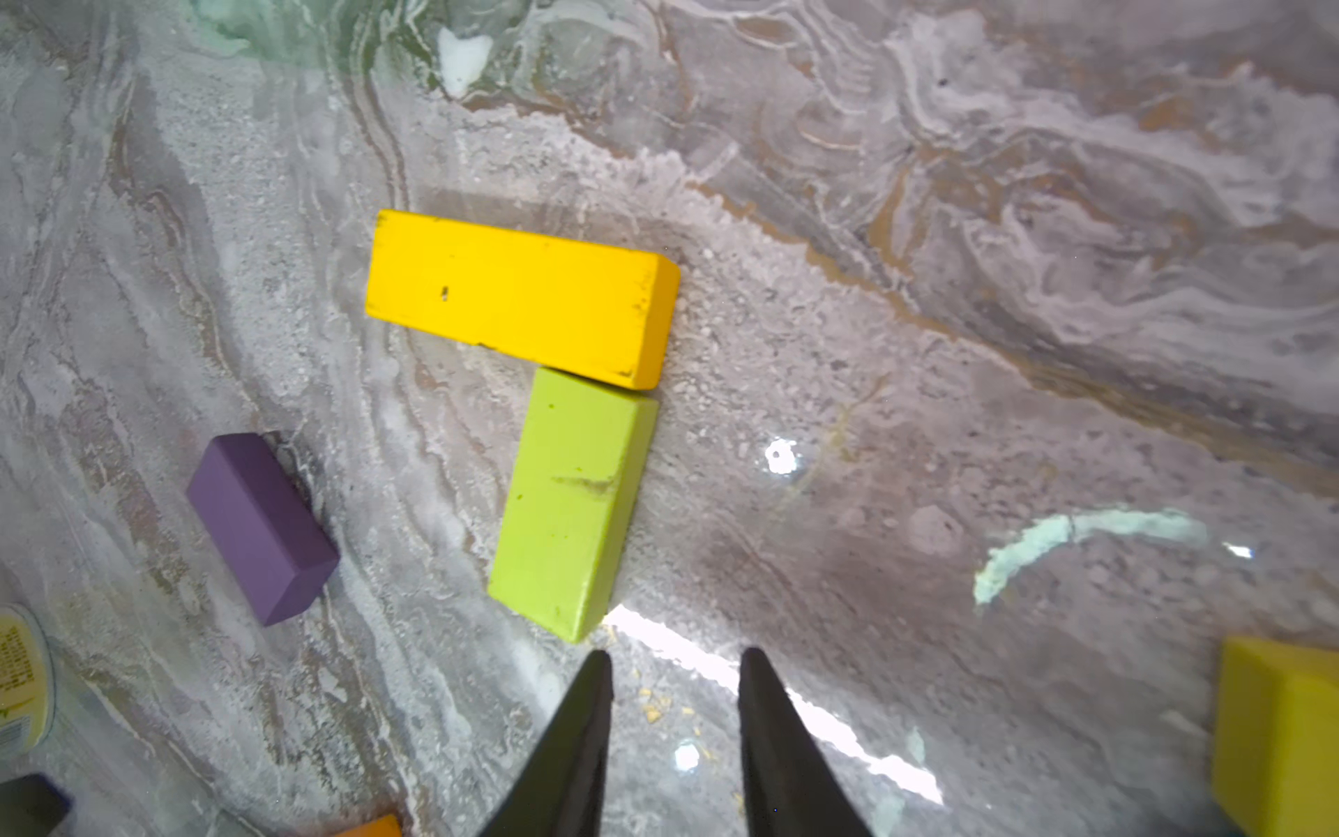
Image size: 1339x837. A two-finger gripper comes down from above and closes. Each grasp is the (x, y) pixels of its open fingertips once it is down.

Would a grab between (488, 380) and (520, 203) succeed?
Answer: Yes

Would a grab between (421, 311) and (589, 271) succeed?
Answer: No

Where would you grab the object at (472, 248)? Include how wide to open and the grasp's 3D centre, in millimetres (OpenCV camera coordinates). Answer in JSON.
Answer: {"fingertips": [[491, 181], [505, 404]], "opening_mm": 60, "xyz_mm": [-50, -32, 136]}

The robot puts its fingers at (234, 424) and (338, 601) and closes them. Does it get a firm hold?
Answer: Yes

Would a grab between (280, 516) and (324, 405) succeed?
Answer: No

